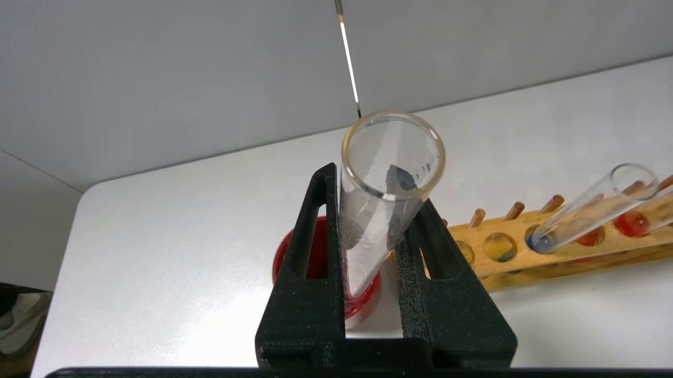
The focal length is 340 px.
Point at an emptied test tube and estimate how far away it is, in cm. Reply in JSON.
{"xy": [627, 187], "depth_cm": 14.8}
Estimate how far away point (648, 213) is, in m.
0.230
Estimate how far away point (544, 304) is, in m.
0.296
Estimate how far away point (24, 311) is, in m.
1.247
